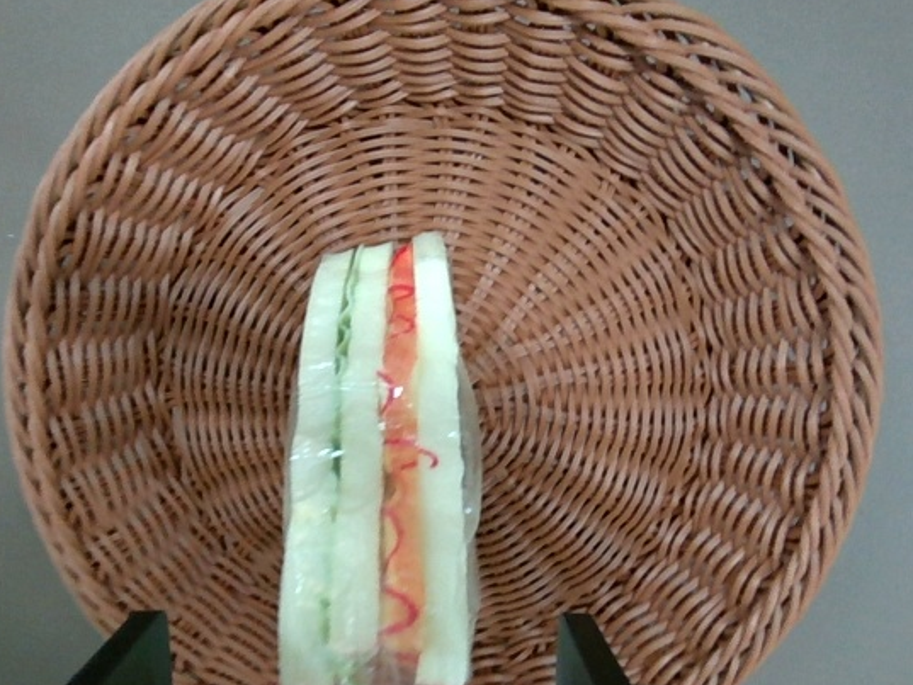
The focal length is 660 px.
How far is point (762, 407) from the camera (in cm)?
23.5
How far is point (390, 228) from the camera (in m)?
0.245
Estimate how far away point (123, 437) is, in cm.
25.9
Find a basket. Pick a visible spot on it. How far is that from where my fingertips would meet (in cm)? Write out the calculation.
Where the fingertips would meet: at (368, 623), depth ≈ 16.3 cm
Basket: at (663, 288), depth ≈ 24.5 cm
Ahead = object depth - fingertip depth = 24.5 - 16.3 = 8.2 cm
Right of the fingertips ≈ 10.4 cm
Down from the fingertips ≈ -9.9 cm
Total distance = sqrt(ahead^2 + right^2 + down^2) = sqrt(8.2^2 + 10.4^2 + (-9.9)^2) = 16.5 cm
